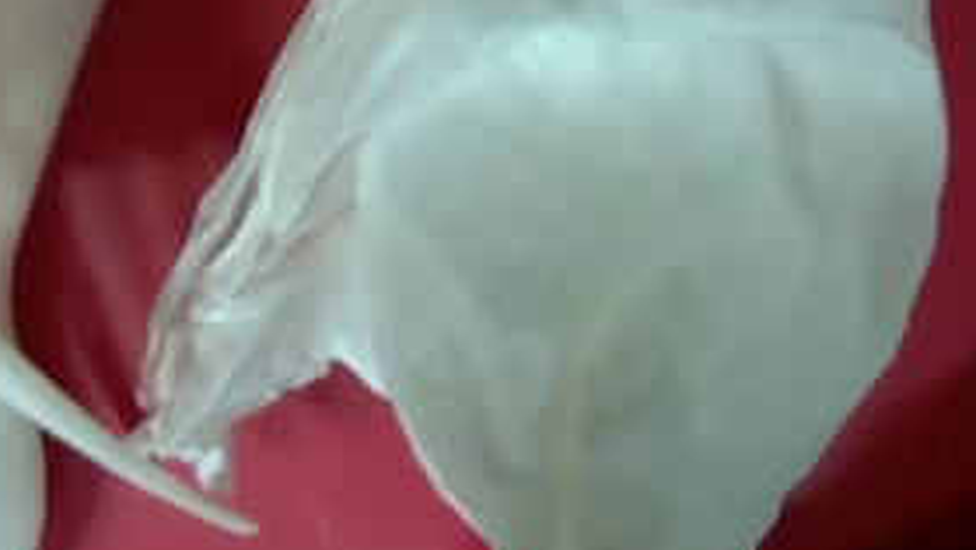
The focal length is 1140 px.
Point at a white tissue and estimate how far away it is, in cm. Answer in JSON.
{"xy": [568, 208], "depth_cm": 7.5}
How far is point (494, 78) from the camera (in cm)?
7.4
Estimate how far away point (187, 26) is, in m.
0.102
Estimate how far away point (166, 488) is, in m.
0.112
